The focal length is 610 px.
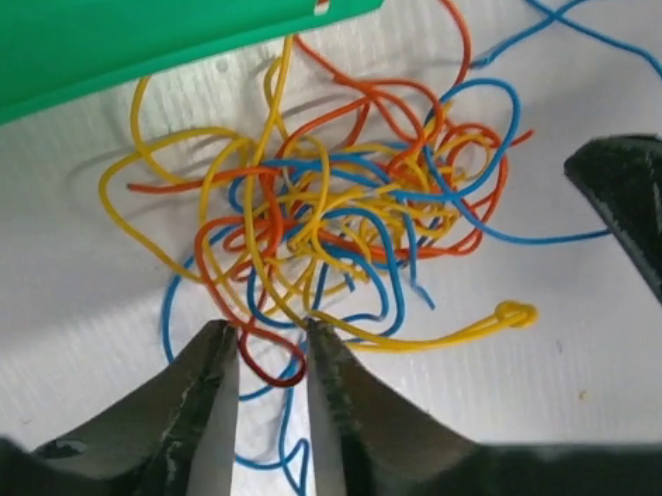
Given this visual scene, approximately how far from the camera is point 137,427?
0.078m

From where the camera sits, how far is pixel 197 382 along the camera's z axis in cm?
9.8

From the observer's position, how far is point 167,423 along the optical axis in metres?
0.081

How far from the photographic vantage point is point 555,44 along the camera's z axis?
197 mm

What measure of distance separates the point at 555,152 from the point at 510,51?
41mm

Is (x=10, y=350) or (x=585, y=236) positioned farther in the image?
(x=585, y=236)

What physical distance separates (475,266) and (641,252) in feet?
0.185

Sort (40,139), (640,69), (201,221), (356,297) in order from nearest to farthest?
(40,139) < (201,221) < (356,297) < (640,69)

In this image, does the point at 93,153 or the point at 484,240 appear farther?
the point at 484,240

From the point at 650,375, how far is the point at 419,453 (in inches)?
9.69

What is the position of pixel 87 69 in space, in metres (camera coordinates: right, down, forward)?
(-0.045, -0.033, 0.109)

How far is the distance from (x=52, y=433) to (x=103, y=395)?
0.017 m

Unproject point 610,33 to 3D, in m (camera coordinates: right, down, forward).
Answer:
(0.090, -0.069, 0.205)

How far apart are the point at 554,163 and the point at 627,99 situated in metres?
0.035

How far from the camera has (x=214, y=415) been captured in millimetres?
106

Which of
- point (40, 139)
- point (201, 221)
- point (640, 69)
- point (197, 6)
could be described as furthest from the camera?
point (640, 69)

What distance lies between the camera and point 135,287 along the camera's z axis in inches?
6.30

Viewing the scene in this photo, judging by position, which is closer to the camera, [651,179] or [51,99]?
[51,99]

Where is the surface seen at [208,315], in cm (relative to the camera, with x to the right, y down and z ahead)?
(-3.5, 1.9, 17.3)

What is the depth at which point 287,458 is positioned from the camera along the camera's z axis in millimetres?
200

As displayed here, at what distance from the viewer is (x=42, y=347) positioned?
15.4 cm

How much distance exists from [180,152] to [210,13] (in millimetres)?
50

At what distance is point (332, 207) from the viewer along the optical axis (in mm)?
170
